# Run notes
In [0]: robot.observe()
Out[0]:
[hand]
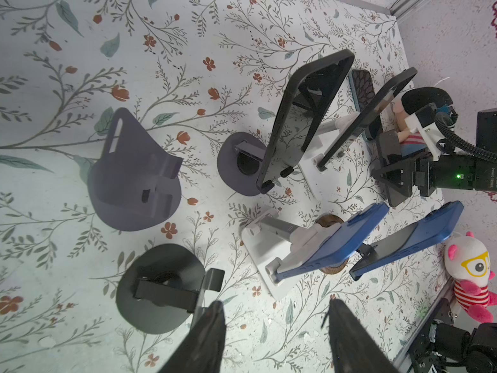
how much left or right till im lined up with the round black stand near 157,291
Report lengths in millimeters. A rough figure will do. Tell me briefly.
It comes to 116 mm to the left.
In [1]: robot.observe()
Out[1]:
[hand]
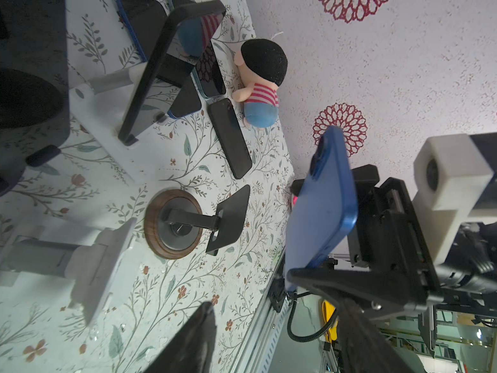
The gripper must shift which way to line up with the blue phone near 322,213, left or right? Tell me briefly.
Right.
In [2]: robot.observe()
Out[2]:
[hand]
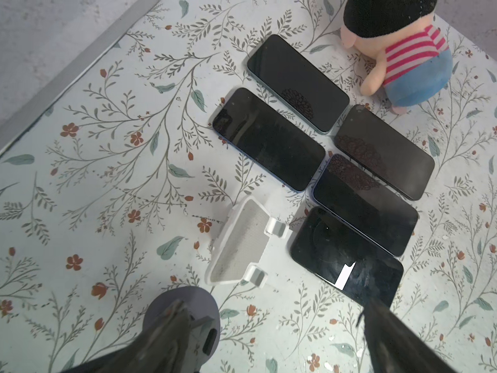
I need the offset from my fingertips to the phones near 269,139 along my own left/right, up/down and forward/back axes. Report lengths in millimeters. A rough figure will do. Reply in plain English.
10 mm to the left, 16 mm up and 221 mm forward from the fingertips.
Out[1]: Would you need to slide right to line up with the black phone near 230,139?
No.
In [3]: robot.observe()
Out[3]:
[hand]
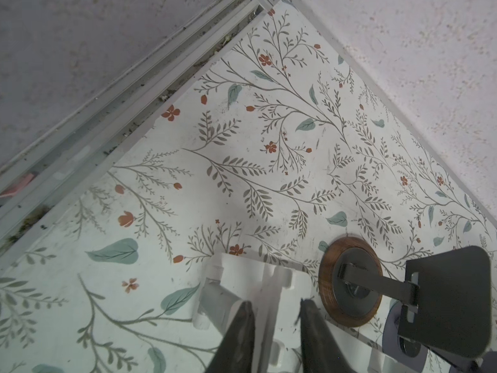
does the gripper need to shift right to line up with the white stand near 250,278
No.
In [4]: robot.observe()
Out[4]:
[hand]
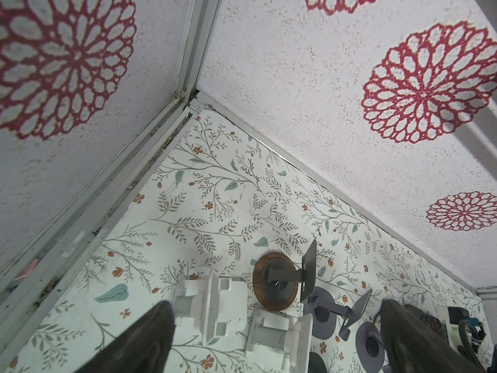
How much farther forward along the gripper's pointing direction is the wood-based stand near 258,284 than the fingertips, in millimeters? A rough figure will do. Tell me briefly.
Close to 198 mm.
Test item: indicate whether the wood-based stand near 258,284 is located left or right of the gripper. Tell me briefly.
Left!
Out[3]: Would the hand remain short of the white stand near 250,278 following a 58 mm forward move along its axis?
Yes.
